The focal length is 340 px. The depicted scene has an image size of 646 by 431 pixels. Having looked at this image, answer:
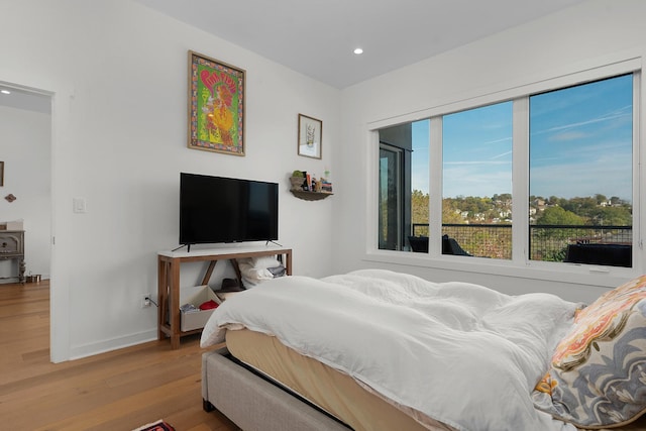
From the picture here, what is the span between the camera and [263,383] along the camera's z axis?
1.47 metres

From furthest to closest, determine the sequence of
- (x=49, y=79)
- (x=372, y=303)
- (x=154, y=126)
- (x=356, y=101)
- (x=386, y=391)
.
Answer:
(x=356, y=101)
(x=154, y=126)
(x=49, y=79)
(x=372, y=303)
(x=386, y=391)

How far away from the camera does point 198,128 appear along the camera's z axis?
316cm

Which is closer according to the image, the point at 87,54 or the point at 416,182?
the point at 87,54

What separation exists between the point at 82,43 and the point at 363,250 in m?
3.32

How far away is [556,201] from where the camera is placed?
2881 millimetres

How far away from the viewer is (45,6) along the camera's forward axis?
2.40 m

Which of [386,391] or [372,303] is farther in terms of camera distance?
[372,303]

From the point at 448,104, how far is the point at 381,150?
1007mm

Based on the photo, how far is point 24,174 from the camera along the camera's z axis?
536 cm

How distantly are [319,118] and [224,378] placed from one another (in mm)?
3369

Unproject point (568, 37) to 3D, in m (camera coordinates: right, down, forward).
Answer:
(1.98, -1.43, 2.74)

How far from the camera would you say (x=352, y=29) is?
3.12m

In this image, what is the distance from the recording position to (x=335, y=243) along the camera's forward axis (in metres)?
4.52

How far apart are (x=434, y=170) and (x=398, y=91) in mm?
1027

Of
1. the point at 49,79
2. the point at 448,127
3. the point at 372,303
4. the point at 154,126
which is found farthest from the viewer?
the point at 448,127

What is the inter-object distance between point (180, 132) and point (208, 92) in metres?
0.49

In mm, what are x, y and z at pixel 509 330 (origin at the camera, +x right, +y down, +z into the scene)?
(736, 455, 1342)

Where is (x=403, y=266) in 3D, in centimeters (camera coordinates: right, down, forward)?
(90, 58, 382)

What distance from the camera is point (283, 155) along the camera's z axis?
3906 mm

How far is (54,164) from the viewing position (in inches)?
97.7

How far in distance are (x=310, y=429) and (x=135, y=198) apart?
2393 mm

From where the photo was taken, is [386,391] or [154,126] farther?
[154,126]
